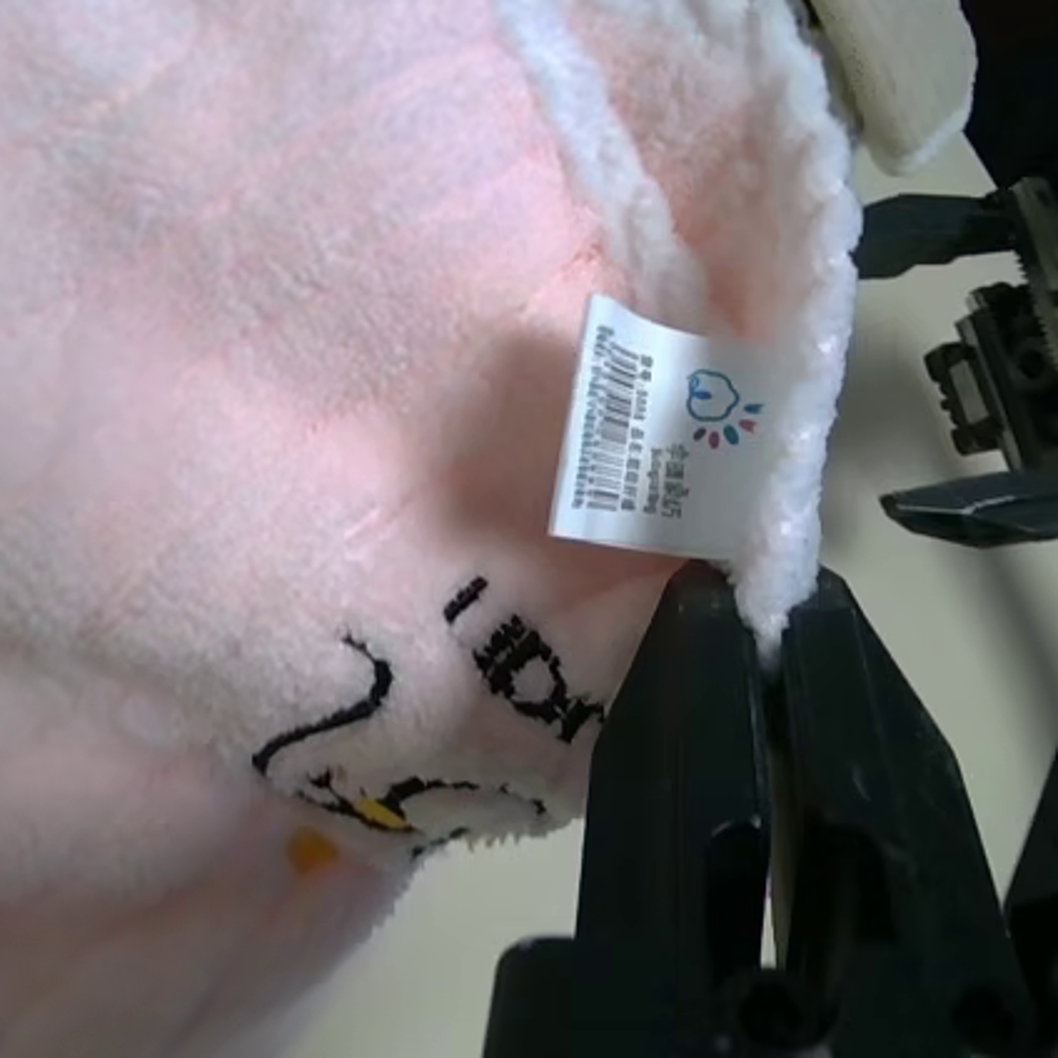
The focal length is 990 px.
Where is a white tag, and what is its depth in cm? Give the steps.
Pixel: (669, 407)
Opposite edges: (570, 414), (760, 447)
Span in the image = sqrt((760 - 570)^2 + (447 - 414)^2) = 193 px
Actual span ≈ 2.3 cm
Distance from the camera = focal length * actual span / span in the image = 990 * 2.3 / 193 = 11.8 cm
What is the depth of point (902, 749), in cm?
8.5
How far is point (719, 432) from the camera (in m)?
0.122
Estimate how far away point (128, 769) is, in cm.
11.7
